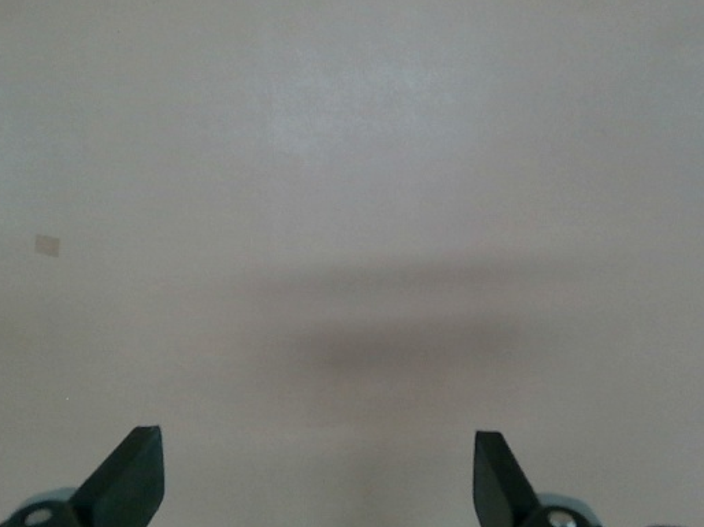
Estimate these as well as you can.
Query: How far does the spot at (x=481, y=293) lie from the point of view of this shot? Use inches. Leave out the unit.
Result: 24.4
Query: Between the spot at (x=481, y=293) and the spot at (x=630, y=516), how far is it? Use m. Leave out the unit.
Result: 0.345
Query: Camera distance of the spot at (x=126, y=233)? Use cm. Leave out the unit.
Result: 62.5
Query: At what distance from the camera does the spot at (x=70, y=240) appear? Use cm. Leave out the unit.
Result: 62.9
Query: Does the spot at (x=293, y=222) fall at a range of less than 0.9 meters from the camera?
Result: Yes.
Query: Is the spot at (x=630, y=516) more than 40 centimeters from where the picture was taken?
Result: Yes.
